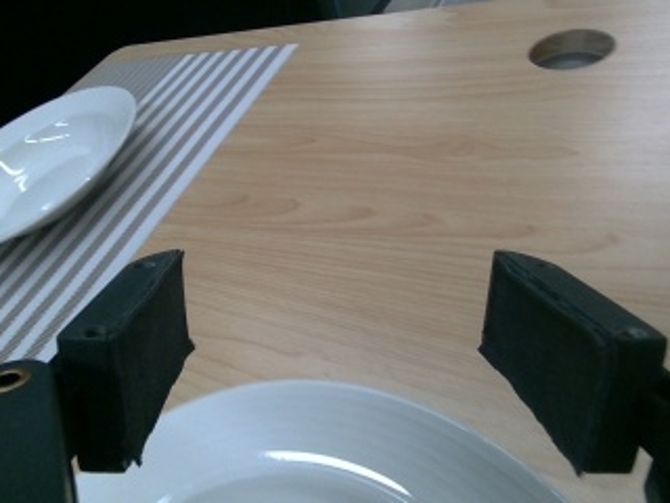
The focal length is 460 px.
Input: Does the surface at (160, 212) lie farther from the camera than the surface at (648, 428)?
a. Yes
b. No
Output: a. Yes
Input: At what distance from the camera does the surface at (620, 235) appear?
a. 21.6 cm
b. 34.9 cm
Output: a. 21.6 cm
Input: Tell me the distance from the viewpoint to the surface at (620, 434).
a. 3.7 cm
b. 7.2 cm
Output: b. 7.2 cm
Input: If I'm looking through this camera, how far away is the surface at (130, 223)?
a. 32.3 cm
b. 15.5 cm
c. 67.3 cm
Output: a. 32.3 cm
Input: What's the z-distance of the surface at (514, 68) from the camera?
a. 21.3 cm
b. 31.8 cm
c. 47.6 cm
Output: b. 31.8 cm
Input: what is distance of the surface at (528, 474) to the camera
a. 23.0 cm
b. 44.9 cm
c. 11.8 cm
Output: c. 11.8 cm
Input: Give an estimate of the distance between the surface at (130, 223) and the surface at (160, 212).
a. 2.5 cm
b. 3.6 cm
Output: a. 2.5 cm
